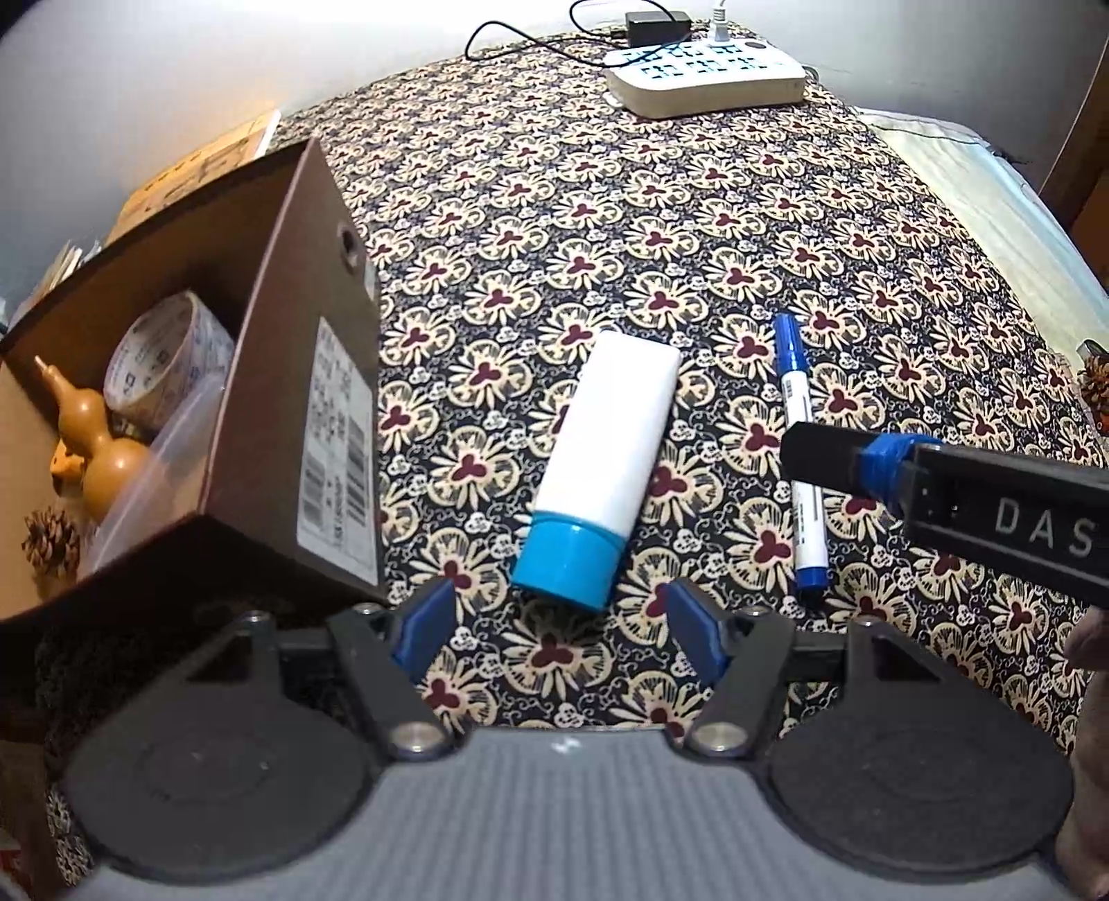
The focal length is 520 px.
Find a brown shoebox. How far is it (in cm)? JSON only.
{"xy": [291, 416], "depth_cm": 15.5}
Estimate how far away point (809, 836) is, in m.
0.039
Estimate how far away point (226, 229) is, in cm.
21.6
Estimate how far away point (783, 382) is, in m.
0.223
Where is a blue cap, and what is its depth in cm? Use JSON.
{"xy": [571, 561], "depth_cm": 18.6}
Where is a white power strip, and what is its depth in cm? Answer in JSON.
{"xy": [707, 73], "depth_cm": 31.5}
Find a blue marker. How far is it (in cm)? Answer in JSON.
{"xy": [807, 526], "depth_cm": 19.1}
